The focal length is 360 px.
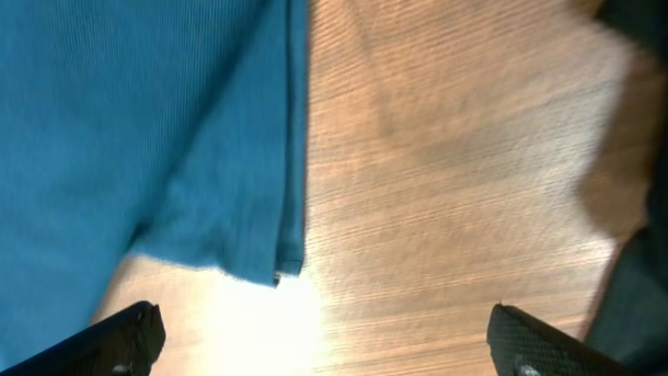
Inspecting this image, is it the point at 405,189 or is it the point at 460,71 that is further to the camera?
the point at 405,189

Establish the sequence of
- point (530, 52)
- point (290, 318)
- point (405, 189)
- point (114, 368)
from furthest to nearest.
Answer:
1. point (290, 318)
2. point (405, 189)
3. point (530, 52)
4. point (114, 368)

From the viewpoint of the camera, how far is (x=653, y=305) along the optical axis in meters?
0.177

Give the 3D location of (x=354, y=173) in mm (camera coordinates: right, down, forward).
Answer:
(9, -7, 168)

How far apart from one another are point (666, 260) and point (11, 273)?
37.0 centimetres

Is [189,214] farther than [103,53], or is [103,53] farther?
[189,214]

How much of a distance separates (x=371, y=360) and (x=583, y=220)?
142 mm

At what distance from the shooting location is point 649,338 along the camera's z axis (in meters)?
0.186

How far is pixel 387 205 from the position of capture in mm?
173

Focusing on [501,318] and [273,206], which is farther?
[273,206]

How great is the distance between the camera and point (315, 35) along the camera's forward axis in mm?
144

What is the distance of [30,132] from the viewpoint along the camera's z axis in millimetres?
179

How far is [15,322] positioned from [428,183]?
303 millimetres

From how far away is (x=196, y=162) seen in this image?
0.574ft

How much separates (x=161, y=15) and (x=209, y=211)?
3.68 inches

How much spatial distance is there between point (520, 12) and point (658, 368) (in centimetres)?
20.2

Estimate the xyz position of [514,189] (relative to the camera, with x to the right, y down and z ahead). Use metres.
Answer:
(0.081, 0.001, 0.162)

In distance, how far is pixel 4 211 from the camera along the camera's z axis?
0.669 ft

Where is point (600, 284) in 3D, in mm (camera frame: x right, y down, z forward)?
(133, 48, 178)

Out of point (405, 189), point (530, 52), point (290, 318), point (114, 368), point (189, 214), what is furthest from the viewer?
point (290, 318)

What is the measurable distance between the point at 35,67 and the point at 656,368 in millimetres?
351

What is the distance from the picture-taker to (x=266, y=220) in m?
0.184

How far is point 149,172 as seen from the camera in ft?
0.574
